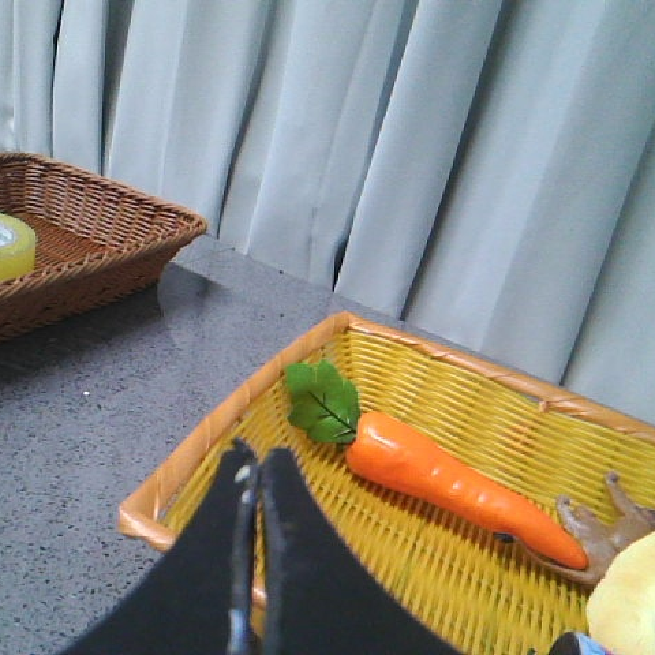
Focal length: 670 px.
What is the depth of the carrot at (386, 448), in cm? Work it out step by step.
Real span: about 16.7 cm
Endpoints: (287, 380), (541, 554)
Apparent span = sqrt((541 - 287)^2 + (554 - 380)^2) = 308 px
Depth = focal length * real span / apparent span = 670 * 16.7 / 308 = 36.3 cm
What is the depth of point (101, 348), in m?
0.50
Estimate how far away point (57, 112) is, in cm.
83.6
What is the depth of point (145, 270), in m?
0.56
